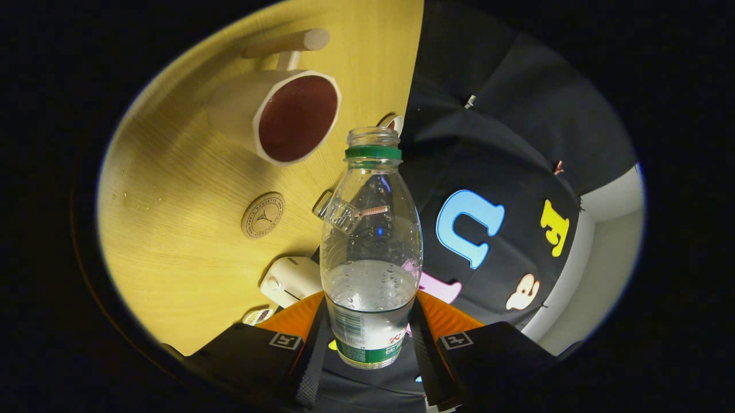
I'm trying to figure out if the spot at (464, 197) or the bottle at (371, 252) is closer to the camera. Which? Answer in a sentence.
The bottle at (371, 252) is the nearer one.
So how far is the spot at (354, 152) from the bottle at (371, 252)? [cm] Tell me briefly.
Best guess: 5.8 centimeters.
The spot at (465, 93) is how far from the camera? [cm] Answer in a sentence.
I'd estimate 68.5 centimeters.
